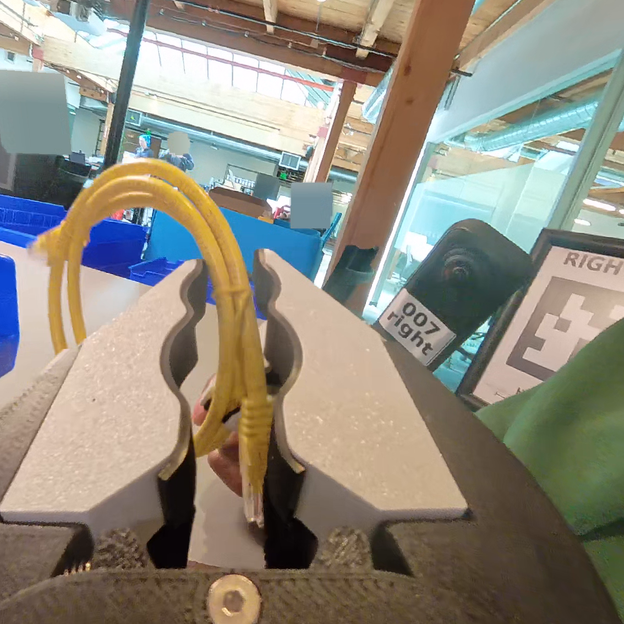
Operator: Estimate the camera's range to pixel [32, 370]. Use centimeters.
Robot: Depth: 33.1 cm.
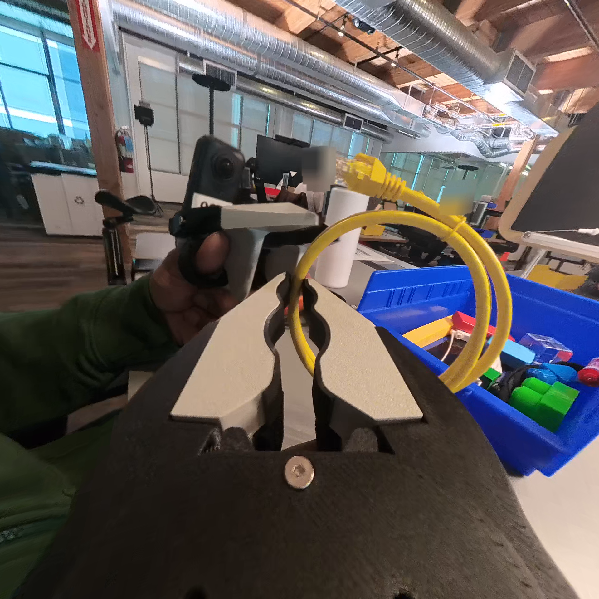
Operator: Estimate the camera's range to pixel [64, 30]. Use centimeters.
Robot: Depth: 327.0 cm.
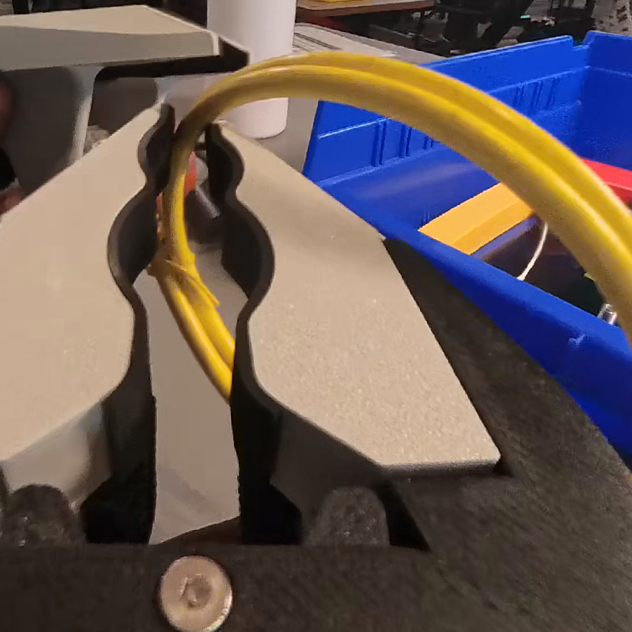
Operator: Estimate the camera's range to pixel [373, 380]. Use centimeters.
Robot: Depth: 8.0 cm.
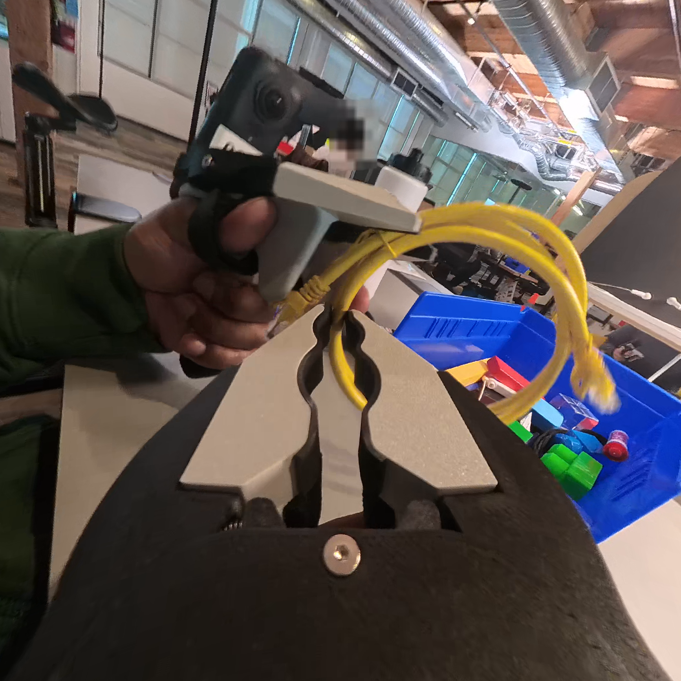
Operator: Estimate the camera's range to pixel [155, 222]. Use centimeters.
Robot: Depth: 17.6 cm.
